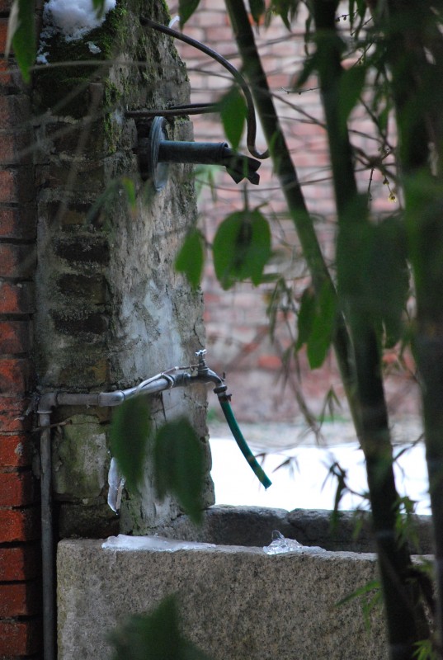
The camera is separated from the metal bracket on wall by 2.07 m.
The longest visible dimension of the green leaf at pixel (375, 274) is 0.12 m.
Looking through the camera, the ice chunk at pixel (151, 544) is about 1.95 m away.
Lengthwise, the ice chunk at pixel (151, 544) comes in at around 0.18 m.
